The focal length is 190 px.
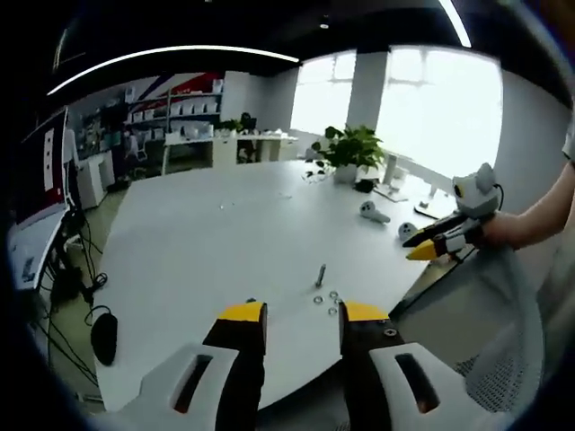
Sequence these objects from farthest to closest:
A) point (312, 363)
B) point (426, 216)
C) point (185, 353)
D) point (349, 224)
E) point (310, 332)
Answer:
1. point (426, 216)
2. point (349, 224)
3. point (310, 332)
4. point (312, 363)
5. point (185, 353)

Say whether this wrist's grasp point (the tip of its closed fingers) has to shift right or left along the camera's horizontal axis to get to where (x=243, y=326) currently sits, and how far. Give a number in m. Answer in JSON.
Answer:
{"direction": "left", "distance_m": 0.025}

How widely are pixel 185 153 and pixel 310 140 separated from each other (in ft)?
10.40

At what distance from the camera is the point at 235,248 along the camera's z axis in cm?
46.9

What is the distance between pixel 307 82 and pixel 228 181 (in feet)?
12.94

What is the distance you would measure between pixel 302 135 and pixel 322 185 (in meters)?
3.32

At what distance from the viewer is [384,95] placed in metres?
2.20

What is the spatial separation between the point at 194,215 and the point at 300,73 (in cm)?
461.3

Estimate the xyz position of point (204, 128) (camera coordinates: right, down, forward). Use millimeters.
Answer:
(-1722, -1613, 2814)

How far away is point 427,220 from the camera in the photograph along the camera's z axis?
0.80m

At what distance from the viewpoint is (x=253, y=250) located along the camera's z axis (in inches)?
18.51

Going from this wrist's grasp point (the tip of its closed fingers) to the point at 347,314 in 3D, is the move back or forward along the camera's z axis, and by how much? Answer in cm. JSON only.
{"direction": "back", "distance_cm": 3.7}

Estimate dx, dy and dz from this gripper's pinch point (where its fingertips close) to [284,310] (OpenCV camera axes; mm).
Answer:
(-28, 122, 206)

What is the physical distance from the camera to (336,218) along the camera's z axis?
0.69 meters

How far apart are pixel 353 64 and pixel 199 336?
390.7cm

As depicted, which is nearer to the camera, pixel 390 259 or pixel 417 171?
pixel 390 259

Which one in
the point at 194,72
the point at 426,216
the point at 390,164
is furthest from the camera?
the point at 194,72

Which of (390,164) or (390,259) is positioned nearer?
(390,259)

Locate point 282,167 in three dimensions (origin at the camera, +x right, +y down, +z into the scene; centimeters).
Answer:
(-12.1, -34.5, 124.1)

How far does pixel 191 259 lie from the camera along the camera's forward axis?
40.0 centimetres

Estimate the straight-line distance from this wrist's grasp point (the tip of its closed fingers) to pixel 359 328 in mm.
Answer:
59

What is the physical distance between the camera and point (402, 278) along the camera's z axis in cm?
43.3

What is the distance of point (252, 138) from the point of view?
3134 millimetres

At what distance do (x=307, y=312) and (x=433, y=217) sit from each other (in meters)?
0.89

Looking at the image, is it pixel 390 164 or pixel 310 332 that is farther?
pixel 390 164

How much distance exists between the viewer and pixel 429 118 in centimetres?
180.5

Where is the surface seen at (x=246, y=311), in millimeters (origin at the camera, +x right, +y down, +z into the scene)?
(-29, 50, 92)
